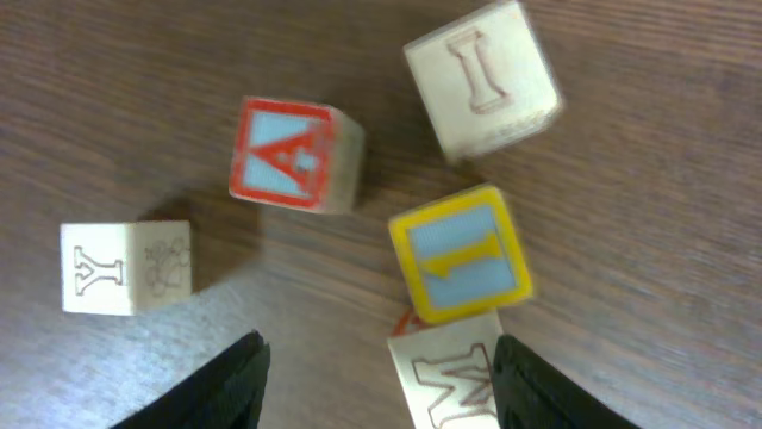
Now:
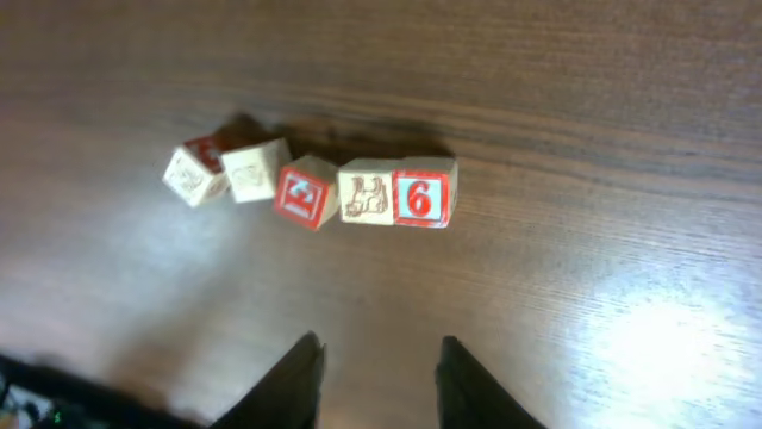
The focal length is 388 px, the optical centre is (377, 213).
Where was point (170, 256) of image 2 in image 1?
out of view
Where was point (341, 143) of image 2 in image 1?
out of view
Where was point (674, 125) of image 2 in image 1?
out of view
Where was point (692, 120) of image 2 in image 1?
out of view
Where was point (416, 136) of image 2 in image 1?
out of view
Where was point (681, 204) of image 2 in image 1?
out of view
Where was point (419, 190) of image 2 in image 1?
out of view
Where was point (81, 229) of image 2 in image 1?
out of view
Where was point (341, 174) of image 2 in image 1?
out of view
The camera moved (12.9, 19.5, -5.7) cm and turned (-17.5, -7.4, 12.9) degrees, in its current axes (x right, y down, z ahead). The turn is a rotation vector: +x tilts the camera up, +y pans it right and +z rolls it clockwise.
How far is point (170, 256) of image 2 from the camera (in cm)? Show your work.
In image 1: out of view, so can't triangulate
Depth: about 31.9 cm
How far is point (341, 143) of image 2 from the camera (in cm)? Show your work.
In image 1: out of view, so can't triangulate
Depth: about 23.3 cm
